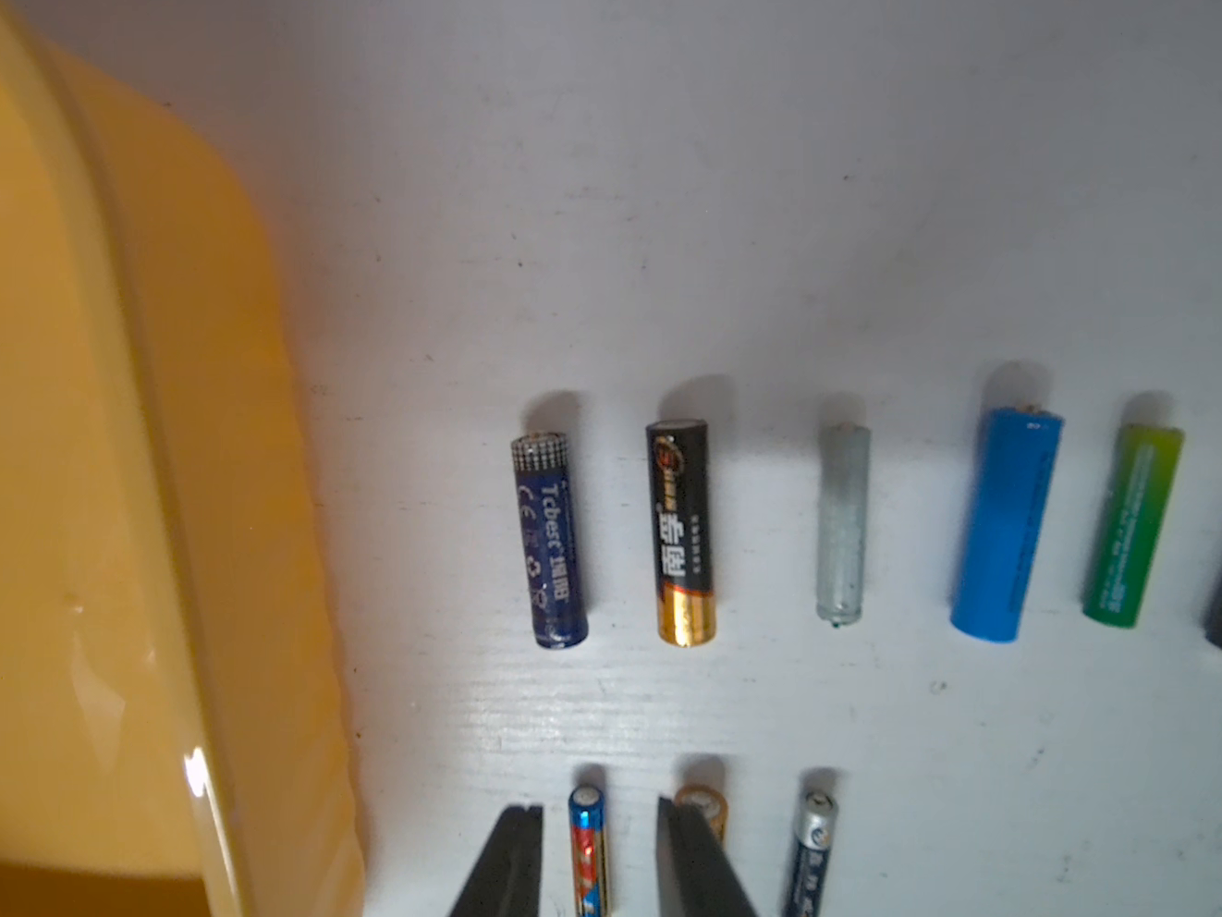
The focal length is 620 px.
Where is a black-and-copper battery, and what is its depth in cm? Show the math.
Pixel: (674, 438)
Opposite edges: (677, 419), (687, 646)
Apparent size = √((687 − 677)² + (646 − 419)²) = 227 px
Actual size ≈ 5.0 cm
Distance from the camera = focal length × actual size ÷ apparent size = 620 × 5.0 ÷ 227 = 13.7 cm
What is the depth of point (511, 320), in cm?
14.3
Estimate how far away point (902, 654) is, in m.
0.155
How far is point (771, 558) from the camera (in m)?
0.152
